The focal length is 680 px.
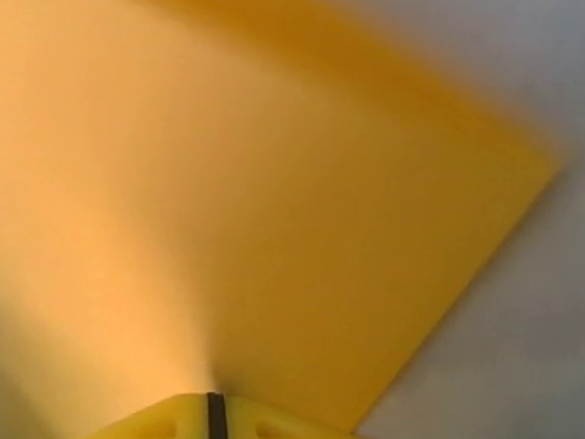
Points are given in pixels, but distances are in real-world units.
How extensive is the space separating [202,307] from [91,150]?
0.024 m

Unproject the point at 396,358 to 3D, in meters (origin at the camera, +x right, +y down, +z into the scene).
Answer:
(0.010, 0.013, 0.067)

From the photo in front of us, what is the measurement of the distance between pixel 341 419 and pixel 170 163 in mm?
34

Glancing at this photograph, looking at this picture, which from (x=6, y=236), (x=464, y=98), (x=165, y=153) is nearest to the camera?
(x=464, y=98)

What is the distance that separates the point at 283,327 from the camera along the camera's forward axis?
0.076 meters

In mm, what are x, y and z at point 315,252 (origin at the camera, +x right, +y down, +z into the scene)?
(2, 3, 67)

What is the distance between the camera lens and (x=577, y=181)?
4.9cm

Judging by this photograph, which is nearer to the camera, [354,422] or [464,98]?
[464,98]

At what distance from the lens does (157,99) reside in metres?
0.071

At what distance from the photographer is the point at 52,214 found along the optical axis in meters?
0.101

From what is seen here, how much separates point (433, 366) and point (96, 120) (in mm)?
47

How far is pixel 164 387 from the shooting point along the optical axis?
0.104 metres

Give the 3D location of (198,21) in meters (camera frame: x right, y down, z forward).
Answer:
(-0.009, -0.018, 0.062)

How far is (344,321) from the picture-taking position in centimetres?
6.9

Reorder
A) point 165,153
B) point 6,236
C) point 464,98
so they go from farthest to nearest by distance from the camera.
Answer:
point 6,236, point 165,153, point 464,98

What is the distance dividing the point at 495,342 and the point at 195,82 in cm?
3.6

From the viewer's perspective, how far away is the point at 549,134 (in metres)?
0.048

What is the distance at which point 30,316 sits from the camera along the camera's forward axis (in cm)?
13.0

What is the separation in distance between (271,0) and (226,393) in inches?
2.19

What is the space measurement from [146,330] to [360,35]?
0.201 feet

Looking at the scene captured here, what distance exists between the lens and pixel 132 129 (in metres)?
0.076

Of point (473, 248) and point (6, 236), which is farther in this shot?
point (6, 236)

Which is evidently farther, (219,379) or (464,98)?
(219,379)
